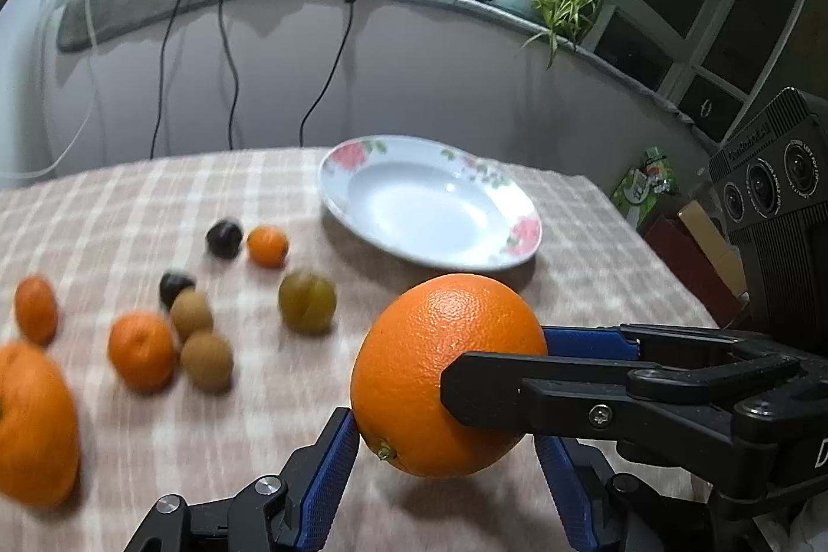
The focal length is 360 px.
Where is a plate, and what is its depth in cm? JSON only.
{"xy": [436, 205], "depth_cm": 29.6}
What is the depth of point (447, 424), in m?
0.094
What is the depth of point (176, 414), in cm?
13.0
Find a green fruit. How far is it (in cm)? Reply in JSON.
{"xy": [305, 296], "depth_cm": 17.3}
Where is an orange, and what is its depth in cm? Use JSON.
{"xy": [452, 314], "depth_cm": 10.5}
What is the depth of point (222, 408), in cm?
14.2
